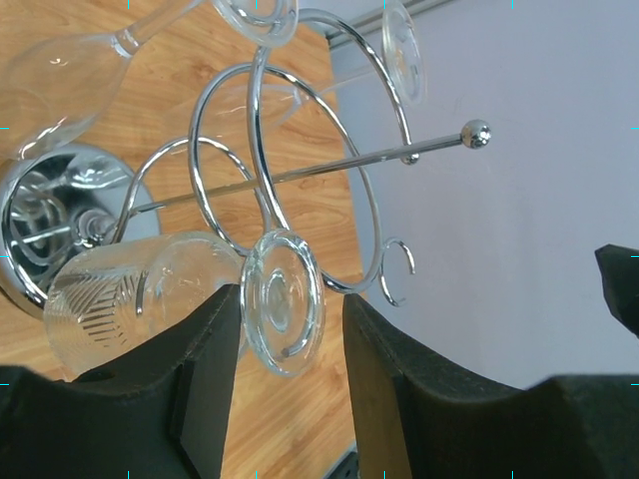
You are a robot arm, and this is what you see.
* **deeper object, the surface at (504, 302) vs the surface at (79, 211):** the surface at (504, 302)
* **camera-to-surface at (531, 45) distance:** 72.3 cm
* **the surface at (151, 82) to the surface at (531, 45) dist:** 61.5 cm
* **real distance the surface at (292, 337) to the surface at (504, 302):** 70.1 cm
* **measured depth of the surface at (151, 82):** 42.7 cm
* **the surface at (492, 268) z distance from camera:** 77.8 cm
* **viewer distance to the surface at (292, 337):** 16.0 cm
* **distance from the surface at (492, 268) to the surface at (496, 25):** 41.4 cm
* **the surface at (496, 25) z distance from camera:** 74.4 cm
